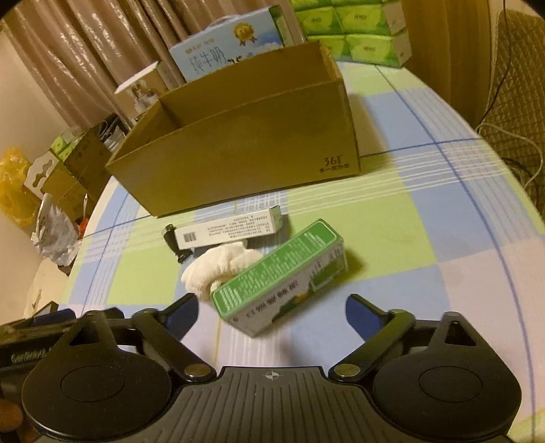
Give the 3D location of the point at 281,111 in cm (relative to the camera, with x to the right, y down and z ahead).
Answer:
(1.0, -12.6, 23.6)

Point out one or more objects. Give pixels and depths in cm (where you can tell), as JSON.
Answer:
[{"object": "open cardboard box", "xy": [238, 153], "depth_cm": 28.6}, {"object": "green carton", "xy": [282, 279], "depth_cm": 19.4}, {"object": "long white carton", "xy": [231, 228], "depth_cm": 27.7}, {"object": "white cloth", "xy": [218, 269], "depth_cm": 22.8}, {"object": "black lighter", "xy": [175, 245]}]

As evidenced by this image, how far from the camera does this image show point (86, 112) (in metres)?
1.371

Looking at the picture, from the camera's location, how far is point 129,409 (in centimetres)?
3.9

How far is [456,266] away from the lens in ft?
0.643

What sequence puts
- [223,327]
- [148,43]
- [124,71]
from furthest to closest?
1. [124,71]
2. [148,43]
3. [223,327]

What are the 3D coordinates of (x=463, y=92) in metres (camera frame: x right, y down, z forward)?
(0.663, -0.499, 0.591)

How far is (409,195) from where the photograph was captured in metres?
0.261

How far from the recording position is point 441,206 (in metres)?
0.236

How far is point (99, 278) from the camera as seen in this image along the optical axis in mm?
374

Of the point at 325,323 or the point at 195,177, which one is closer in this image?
the point at 325,323

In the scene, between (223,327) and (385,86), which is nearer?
(223,327)

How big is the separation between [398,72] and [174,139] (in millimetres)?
495

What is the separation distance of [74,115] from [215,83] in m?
1.813

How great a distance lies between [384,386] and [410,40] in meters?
0.826

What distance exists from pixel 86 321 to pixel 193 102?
0.474 meters

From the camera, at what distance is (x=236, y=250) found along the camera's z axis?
0.798ft

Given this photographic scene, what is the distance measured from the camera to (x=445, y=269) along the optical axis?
0.199m
